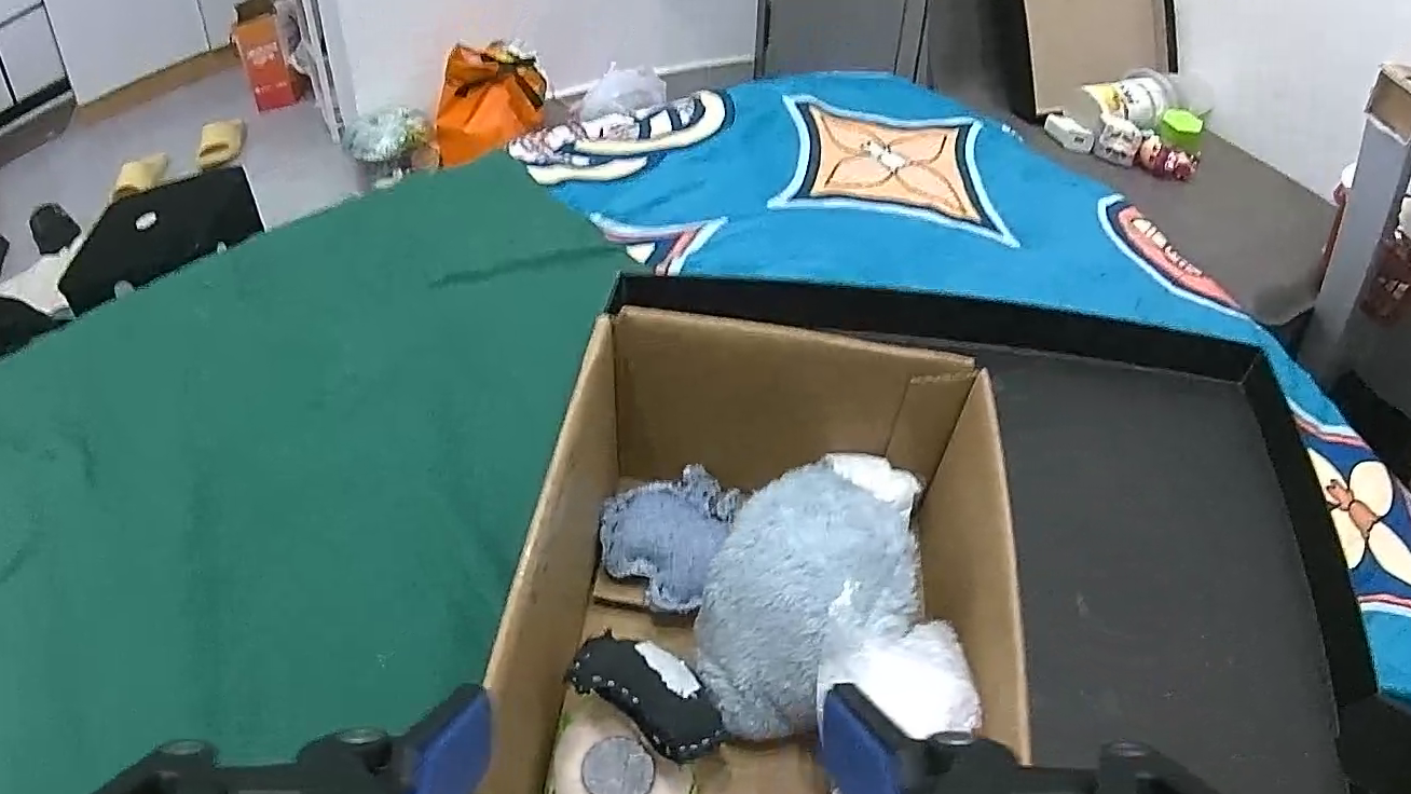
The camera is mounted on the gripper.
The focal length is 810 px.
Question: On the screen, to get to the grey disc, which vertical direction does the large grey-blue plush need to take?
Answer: down

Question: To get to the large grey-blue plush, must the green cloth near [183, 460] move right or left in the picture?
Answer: right

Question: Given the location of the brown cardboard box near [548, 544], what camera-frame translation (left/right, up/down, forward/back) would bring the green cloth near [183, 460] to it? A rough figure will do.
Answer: 25 centimeters to the right, 4 centimeters down, 17 centimeters back

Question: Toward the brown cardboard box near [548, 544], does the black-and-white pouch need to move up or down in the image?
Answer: up

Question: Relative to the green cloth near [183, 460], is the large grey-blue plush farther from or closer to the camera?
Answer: closer

